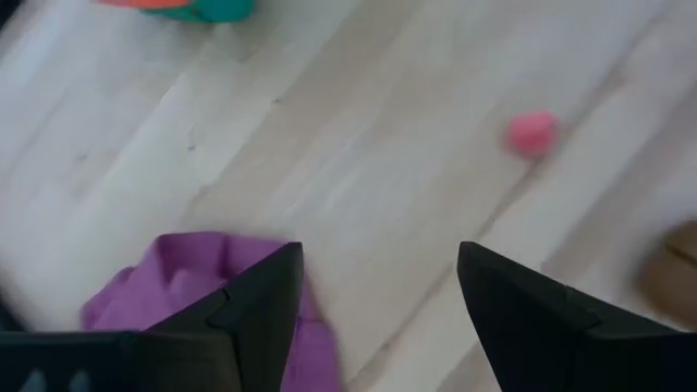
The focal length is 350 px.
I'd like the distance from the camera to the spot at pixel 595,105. It's 24.5 cm away.
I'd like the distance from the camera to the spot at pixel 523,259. It's 24.3 cm away.
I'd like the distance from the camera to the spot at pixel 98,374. It's 3.6 cm away.
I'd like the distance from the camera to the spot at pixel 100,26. It's 33.9 cm away.
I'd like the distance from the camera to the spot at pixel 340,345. It's 26.1 cm away.
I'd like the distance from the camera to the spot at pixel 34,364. It's 3.5 cm away.
